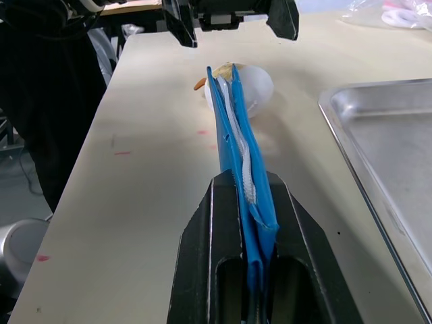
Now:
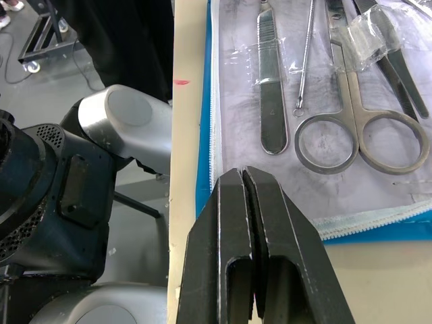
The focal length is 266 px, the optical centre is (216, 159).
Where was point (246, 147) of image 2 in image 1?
out of view
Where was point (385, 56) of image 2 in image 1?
hidden
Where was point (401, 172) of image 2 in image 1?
out of view
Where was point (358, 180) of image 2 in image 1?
out of view
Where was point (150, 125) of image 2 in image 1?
hidden
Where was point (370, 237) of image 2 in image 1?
out of view
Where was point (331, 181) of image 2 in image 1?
out of view
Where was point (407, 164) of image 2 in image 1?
out of view
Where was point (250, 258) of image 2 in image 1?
on the gripper
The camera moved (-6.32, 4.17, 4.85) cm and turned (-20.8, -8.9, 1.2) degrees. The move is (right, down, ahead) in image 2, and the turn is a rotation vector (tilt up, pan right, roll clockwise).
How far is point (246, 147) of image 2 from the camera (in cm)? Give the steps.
Same point in image 1: out of view, so can't triangulate
Depth ~ 10.8 cm
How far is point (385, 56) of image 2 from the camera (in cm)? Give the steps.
Same point in image 1: hidden, so can't triangulate
Depth ~ 11.2 cm
